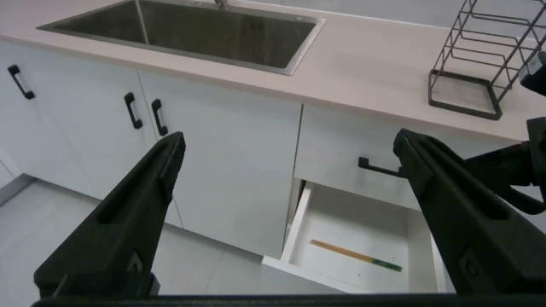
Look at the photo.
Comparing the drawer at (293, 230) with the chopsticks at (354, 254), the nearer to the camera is the drawer.
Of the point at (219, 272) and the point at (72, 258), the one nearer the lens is the point at (72, 258).
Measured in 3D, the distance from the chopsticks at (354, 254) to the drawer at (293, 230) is 0.224 meters.
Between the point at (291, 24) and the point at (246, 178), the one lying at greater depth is the point at (291, 24).
